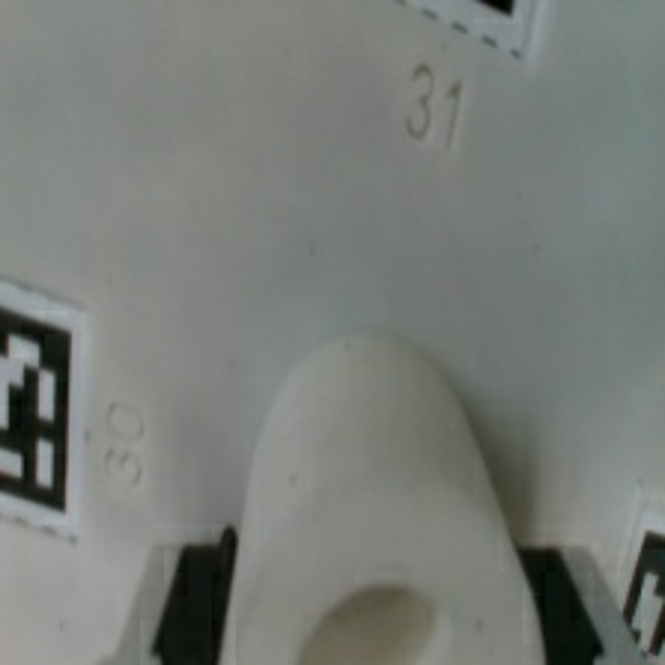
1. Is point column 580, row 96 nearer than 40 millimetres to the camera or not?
No.
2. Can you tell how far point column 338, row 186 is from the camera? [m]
0.081 metres.
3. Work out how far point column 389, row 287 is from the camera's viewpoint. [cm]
8.4 centimetres.
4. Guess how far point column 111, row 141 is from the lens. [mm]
79 millimetres.
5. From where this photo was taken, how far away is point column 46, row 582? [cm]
9.7 centimetres.
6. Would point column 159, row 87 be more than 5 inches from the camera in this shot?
No.
